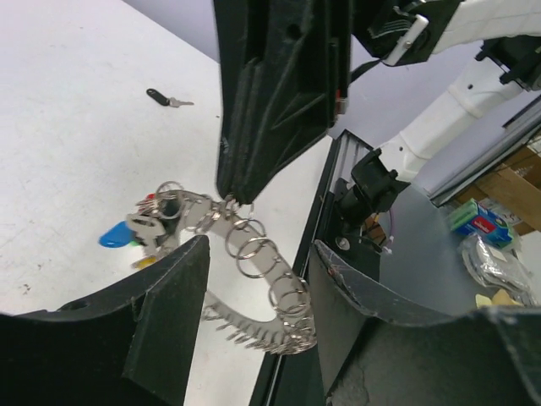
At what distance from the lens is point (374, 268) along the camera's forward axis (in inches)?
23.56

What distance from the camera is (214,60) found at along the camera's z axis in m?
0.806

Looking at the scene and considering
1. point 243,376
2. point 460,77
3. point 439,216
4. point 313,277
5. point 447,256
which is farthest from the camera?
point 439,216

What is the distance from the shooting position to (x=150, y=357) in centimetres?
8.0

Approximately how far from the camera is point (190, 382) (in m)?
0.353

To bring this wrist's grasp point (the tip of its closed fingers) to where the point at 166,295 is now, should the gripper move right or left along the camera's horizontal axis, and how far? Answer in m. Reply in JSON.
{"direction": "left", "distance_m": 0.023}

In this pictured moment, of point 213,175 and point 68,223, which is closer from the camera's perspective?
point 68,223

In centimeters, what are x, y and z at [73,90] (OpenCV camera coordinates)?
(-31.1, -18.5, 52.5)

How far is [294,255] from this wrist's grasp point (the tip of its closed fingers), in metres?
0.390

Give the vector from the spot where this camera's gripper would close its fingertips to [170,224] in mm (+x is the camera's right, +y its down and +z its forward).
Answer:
(-45, -8, 18)

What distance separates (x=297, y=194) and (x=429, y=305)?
0.319m

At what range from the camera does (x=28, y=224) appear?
1.222 ft

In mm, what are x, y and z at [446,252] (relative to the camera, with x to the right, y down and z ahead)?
(403, 103, 747)

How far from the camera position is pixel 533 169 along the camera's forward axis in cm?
94.5

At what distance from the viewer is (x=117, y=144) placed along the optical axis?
500mm

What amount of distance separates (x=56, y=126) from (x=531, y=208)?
3.529 ft

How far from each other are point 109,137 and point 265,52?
42.2 cm

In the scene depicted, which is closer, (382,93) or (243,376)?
(243,376)

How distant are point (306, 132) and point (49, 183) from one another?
0.373 m

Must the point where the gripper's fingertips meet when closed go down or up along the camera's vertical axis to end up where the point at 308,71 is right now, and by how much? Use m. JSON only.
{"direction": "up", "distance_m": 0.088}

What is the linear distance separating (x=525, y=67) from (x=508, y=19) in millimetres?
129

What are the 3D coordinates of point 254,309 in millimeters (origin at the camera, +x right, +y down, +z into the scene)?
(-18, 137, 441)

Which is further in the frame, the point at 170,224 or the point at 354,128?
the point at 354,128

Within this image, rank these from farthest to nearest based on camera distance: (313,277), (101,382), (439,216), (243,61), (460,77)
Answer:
1. (439,216)
2. (460,77)
3. (243,61)
4. (313,277)
5. (101,382)

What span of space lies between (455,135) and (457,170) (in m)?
0.392

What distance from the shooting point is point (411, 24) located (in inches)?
9.75

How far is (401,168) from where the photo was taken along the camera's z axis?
0.529 metres
